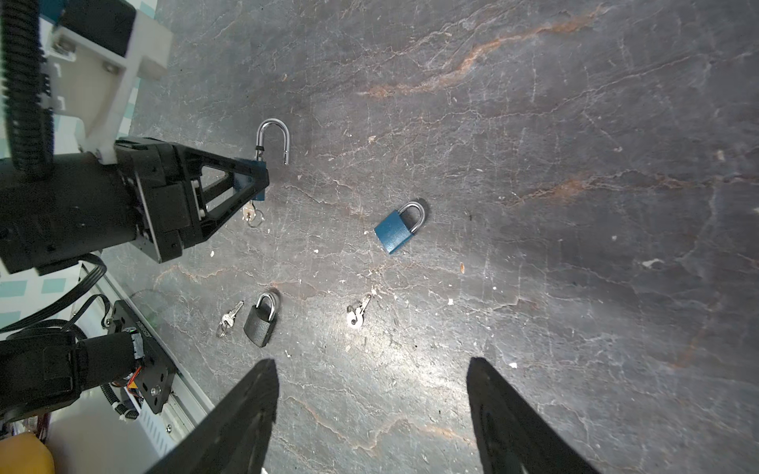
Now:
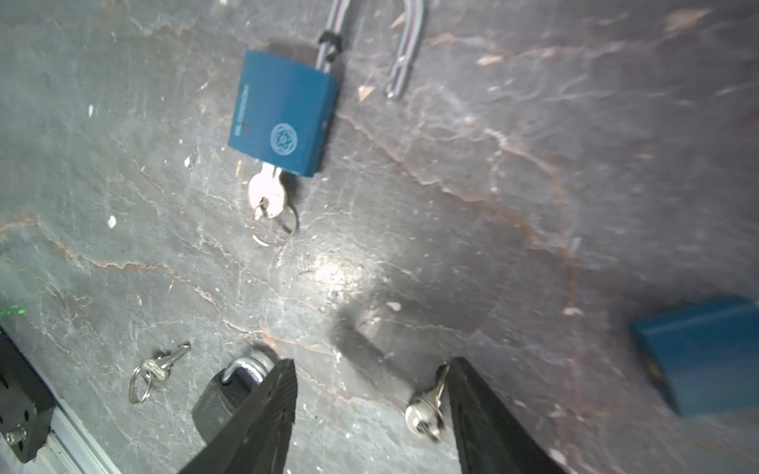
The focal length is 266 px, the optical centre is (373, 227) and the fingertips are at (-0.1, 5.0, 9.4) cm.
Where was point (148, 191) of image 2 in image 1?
[227, 235]
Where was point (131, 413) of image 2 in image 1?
[215, 354]
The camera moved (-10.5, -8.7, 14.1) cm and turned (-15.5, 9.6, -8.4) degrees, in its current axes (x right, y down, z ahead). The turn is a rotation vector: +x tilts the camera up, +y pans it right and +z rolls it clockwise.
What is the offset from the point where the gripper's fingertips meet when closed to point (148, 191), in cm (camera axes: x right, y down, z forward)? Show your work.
Same point in image 1: (227, 235)
Lens distortion: small
Corrected for the turn = (227, 235) rotated by (15.5, -9.6, 8.4) degrees = (160, 129)
Disparity in y = 129 - 191 = -62 px
Pixels from centre = 129 - 227 = -98 px
Depth = (focal length × move down - pixels from centre × move ahead) / disparity = (266 × (-8.7) - (-98) × 14.1) / (-62) = (-2314.2 - (-1381.8)) / (-62) = -932.4 / (-62) = 15.0 cm
Right of the camera = (x - centre x) × depth / focal length = (148 - 373) × 15.0 / 266 = -12.7 cm
Down from the camera = (y - centre y) × depth / focal length = (191 - 227) × 15.0 / 266 = -2.0 cm
From the fingertips = (right, down, depth) - fingertips = (-12.7, -2.0, 15.0) - (-0.1, 5.0, 9.4) = (-12.6, -7.0, 5.6) cm
Would the fingertips close on that exact spot? no
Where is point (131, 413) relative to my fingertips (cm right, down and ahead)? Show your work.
Same point in image 1: (215, 354)
Lens distortion: small
Corrected for the turn = (215, 354) rotated by (15.5, -9.6, 8.4) degrees = (151, 256)
Disparity in y = 256 - 413 = -157 px
Pixels from centre = 256 - 227 = 29 px
Depth = (focal length × move down - pixels from centre × move ahead) / disparity = (266 × (-8.7) - 29 × 14.1) / (-157) = (-2314.2 - 408.9) / (-157) = -2723.1 / (-157) = 17.3 cm
Right of the camera ≈ -15.8 cm
Down from the camera ≈ 11.4 cm
From the fingertips = (right, down, depth) - fingertips = (-15.8, 11.4, 17.3) - (-0.1, 5.0, 9.4) = (-15.7, 6.4, 7.9) cm
Would the fingertips close on that exact spot? no
